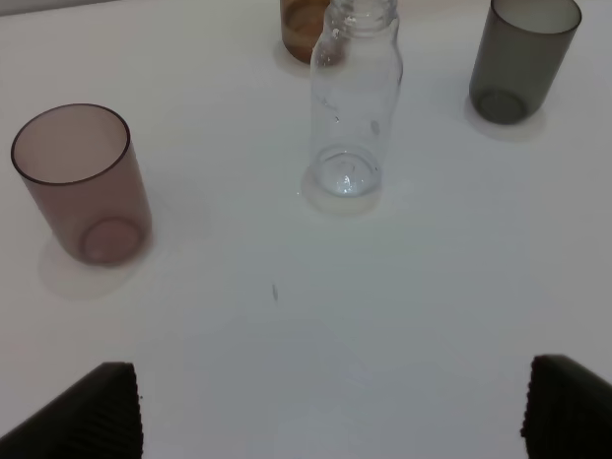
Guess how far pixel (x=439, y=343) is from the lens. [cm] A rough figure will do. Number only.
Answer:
39
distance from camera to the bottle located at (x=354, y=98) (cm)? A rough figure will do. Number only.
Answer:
40
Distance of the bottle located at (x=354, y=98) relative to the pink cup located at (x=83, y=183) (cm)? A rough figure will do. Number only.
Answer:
18
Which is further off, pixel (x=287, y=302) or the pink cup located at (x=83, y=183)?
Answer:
pixel (x=287, y=302)
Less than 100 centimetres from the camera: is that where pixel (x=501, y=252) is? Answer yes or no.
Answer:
yes
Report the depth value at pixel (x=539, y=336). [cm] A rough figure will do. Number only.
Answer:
39
